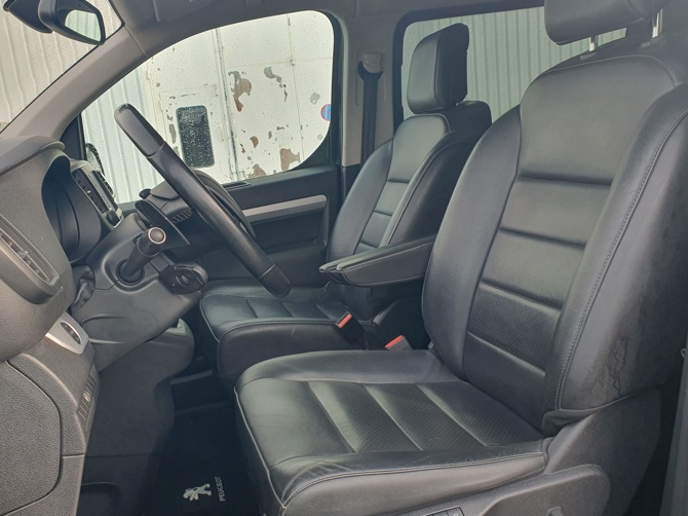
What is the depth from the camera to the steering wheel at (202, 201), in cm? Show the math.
Edge pixels: (118, 108), (286, 294)
Physical span parallel to the image plane ≈ 39.8 cm
Span in the image = sqrt((286 - 118)^2 + (294 - 108)^2) = 251 px
Focal length ≈ 620 px
Distance from the camera = focal length * physical span / span in the image = 620 * 39.8 / 251 = 98.3 cm
